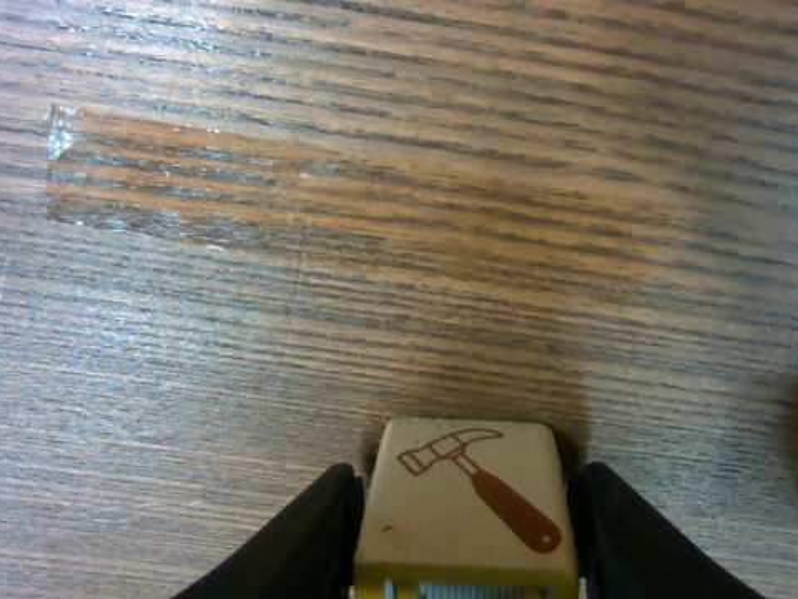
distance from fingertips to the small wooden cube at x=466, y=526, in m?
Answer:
0.020 m
